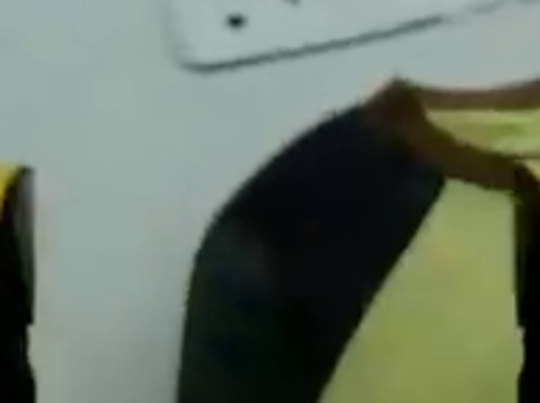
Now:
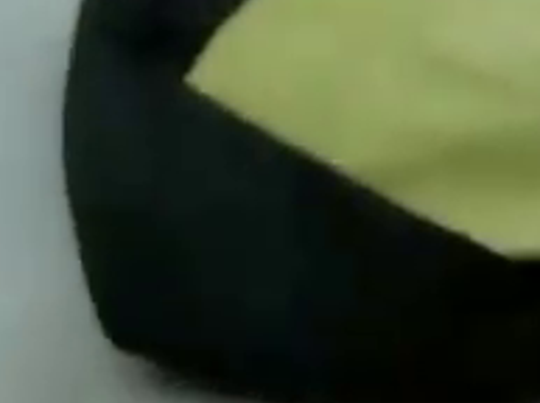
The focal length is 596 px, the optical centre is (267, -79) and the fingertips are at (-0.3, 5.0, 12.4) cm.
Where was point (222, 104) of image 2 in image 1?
out of view
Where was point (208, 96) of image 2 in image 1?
out of view
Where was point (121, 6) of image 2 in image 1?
[238, 297]
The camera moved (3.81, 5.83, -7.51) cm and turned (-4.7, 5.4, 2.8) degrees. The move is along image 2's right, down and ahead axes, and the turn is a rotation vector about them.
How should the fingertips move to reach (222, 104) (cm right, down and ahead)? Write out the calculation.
Match in image 1: out of view, so can't triangulate
Depth by eye ≈ 19.2 cm
Right of the camera ≈ -1.5 cm
Down from the camera ≈ 6.1 cm
From the fingertips = (right, down, depth) − fingertips = (-1.5, 6.1, 19.2) − (-0.3, 5.0, 12.4) = (-1.2, 1.1, 6.8) cm
Is that point where the fingertips would close? no
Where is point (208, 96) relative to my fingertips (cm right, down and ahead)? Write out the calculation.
Match in image 1: out of view, so can't triangulate
Depth by eye ≈ 19.5 cm
Right of the camera ≈ -2.0 cm
Down from the camera ≈ 5.9 cm
From the fingertips = (right, down, depth) − fingertips = (-2.0, 5.9, 19.5) − (-0.3, 5.0, 12.4) = (-1.7, 0.9, 7.1) cm
Is that point where the fingertips would close? no
